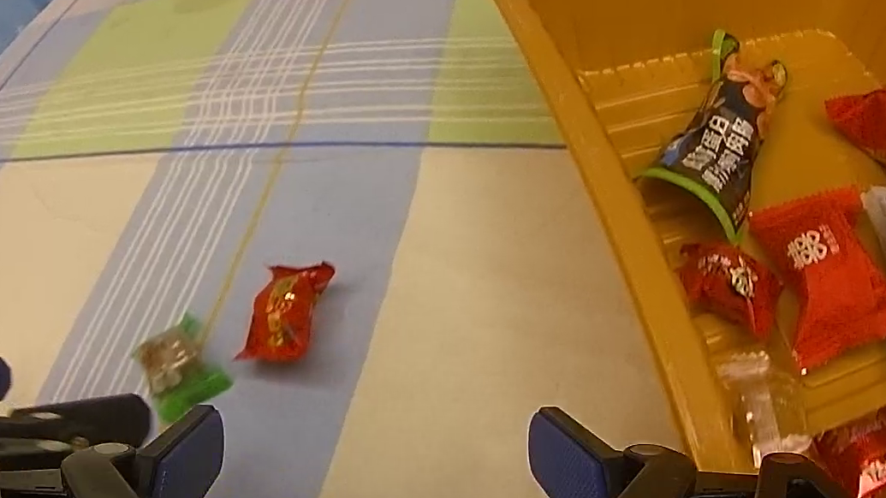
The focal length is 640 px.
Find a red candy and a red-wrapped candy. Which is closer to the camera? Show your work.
Red candy: pixel (283, 307), depth ≈ 22.9 cm
Red-wrapped candy: pixel (721, 280), depth ≈ 18.8 cm
Depths: 18.8 < 22.9
Closer to the camera: red-wrapped candy
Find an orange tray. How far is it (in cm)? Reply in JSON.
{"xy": [612, 9], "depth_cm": 25.9}
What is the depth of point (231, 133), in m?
0.33
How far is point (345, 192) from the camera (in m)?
0.28
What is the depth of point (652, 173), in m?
0.21
